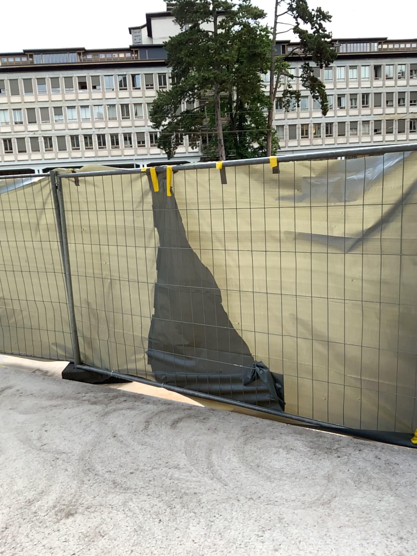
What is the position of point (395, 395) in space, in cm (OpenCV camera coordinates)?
(118, 76, 294)

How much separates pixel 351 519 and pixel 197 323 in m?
1.89

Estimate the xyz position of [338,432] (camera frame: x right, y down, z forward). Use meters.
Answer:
(0.83, 1.00, 2.96)

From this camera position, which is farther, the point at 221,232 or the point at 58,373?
the point at 58,373

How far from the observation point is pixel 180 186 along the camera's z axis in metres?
3.48

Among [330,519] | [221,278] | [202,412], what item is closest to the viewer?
[330,519]

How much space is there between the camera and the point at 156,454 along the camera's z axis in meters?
2.82

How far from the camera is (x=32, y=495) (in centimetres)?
250

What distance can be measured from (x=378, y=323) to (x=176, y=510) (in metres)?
1.64

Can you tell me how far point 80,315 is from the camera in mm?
4555

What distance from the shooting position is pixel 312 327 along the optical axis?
10.8 ft

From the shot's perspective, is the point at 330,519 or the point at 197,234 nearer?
the point at 330,519

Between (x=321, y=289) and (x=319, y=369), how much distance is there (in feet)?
1.94

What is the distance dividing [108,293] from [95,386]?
87 cm

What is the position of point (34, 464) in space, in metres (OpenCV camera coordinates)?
(-1.06, 1.14, 2.81)

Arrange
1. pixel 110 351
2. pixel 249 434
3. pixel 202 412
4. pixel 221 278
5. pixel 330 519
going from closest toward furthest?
pixel 330 519 < pixel 249 434 < pixel 202 412 < pixel 221 278 < pixel 110 351

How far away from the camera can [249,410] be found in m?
3.42

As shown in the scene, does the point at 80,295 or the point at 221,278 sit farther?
the point at 80,295

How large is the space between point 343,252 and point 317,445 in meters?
1.20

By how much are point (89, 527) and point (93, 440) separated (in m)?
0.85

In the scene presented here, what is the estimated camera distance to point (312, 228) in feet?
9.98

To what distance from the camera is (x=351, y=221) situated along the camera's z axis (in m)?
2.84

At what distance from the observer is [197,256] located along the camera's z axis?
3.62 meters
